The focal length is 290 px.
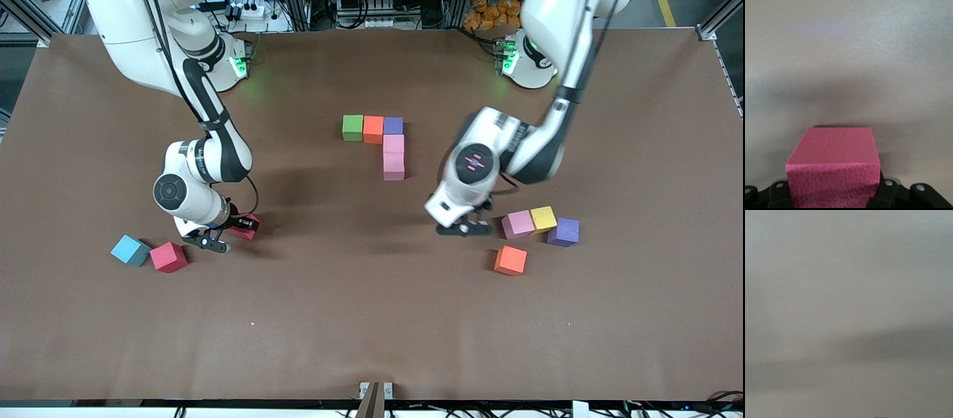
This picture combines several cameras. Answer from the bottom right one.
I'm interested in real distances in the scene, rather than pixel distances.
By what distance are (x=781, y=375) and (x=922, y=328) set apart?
5.50 inches

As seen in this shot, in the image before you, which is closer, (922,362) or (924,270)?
(924,270)

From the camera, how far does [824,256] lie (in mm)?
251

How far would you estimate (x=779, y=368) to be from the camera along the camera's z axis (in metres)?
0.28

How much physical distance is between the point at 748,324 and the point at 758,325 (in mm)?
10

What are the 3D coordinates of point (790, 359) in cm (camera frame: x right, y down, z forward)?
(-5.7, 4.4, 27.4)

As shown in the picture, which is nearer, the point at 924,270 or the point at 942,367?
the point at 924,270

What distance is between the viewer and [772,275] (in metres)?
0.25

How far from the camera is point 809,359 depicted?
274mm

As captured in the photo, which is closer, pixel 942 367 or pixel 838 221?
pixel 838 221

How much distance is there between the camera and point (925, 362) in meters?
0.28

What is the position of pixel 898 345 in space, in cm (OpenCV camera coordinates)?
(4.4, 2.9, 27.3)

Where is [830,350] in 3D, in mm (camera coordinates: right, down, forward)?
(-18, 35, 273)

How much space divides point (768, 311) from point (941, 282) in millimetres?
155

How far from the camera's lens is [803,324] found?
266mm

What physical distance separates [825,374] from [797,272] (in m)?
0.10

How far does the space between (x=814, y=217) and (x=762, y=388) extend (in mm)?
172

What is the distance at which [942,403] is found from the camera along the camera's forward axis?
11.37 inches

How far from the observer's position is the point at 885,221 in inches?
9.70

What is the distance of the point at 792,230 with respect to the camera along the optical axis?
0.24 metres
